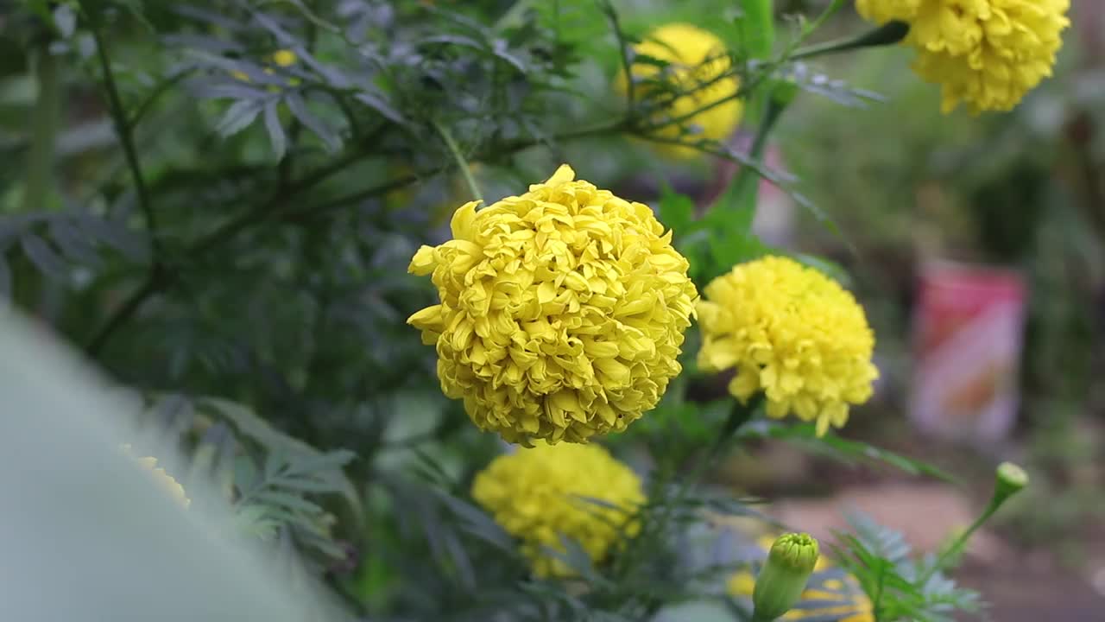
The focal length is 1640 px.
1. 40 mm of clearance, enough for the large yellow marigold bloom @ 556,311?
Nope.
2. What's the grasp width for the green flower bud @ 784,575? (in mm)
13
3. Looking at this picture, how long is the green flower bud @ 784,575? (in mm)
27
